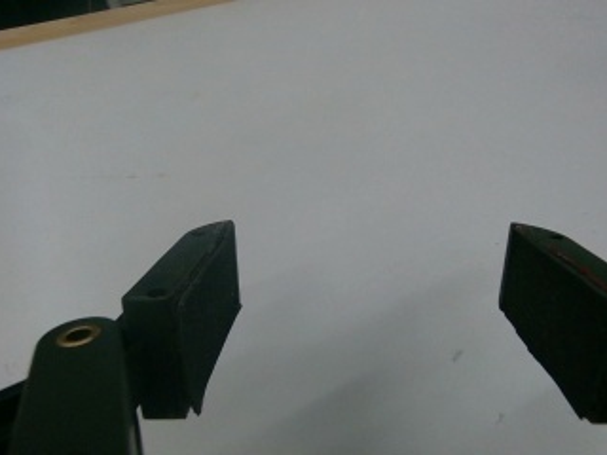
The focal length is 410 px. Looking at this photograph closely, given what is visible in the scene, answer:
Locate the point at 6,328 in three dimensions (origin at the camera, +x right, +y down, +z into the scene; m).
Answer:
(-0.106, 0.036, 0.153)

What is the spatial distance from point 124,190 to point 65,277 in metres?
0.049

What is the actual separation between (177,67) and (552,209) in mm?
235

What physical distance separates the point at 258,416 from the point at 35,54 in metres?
0.292

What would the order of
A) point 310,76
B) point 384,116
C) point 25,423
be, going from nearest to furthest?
point 25,423 < point 384,116 < point 310,76

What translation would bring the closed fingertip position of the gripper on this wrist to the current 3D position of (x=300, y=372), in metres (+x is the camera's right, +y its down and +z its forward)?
(-0.018, 0.040, 0.024)

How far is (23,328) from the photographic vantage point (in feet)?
0.501

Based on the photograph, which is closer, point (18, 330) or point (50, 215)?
point (18, 330)

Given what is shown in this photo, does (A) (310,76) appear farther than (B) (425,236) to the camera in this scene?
Yes

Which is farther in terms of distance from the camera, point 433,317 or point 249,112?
point 249,112

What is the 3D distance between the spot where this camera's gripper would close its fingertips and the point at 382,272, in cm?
5.1

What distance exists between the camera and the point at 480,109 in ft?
0.750

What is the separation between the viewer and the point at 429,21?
30.5 cm

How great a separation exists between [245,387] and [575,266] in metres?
0.102

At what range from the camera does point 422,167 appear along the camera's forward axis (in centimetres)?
19.8

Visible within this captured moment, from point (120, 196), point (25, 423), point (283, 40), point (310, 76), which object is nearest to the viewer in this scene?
point (25, 423)

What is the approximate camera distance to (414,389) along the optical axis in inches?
5.14

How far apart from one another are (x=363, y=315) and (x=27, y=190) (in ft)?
0.547

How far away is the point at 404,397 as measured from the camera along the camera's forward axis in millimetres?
129

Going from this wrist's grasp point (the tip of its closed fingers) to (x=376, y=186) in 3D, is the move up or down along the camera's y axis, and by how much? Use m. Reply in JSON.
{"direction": "up", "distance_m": 0.027}

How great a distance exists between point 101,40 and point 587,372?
0.340m

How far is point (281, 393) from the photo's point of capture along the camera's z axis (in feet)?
0.434

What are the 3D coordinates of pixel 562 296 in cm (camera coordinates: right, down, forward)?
(5.0, 1.3, 7.6)

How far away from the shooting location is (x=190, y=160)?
0.210 m

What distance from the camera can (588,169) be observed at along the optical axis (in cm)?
19.2

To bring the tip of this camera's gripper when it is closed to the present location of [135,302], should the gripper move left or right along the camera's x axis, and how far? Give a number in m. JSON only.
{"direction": "left", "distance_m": 0.044}

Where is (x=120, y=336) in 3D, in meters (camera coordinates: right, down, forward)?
(-0.029, 0.017, 0.068)
